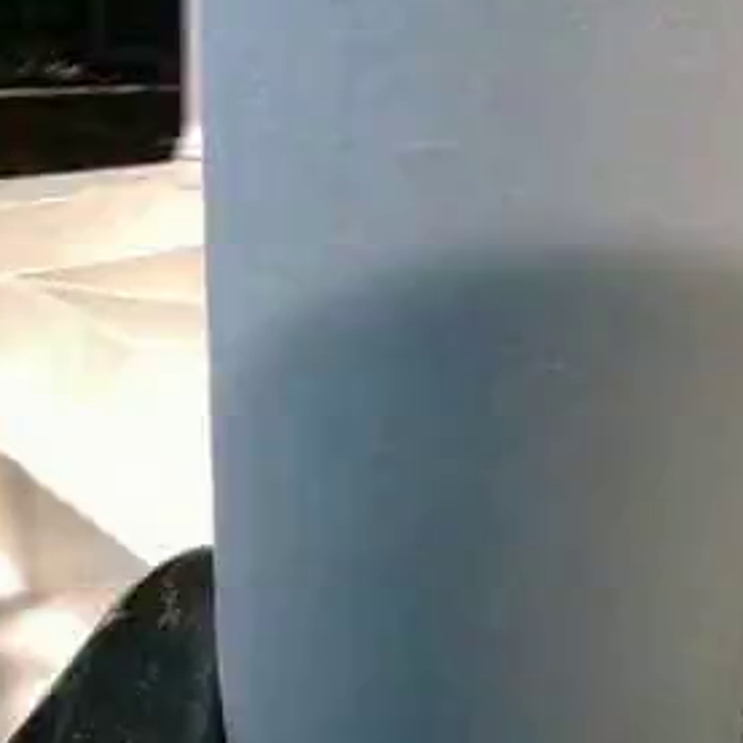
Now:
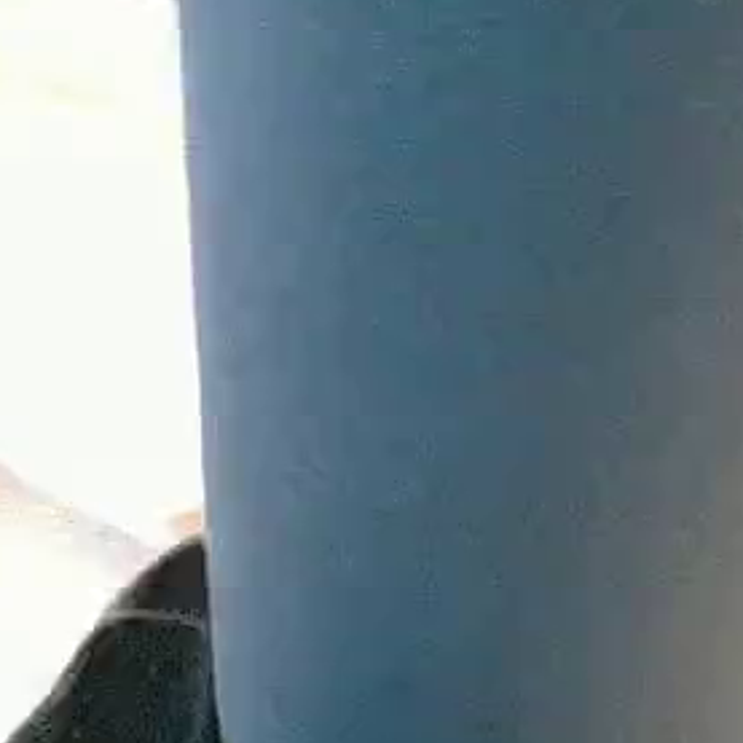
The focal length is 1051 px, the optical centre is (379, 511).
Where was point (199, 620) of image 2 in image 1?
on the gripper
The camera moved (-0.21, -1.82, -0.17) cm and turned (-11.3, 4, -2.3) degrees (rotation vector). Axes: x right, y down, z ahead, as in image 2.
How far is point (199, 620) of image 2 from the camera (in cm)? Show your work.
Match in image 1: it moves with the camera, so can't triangulate
Depth by eye ≈ 8.3 cm
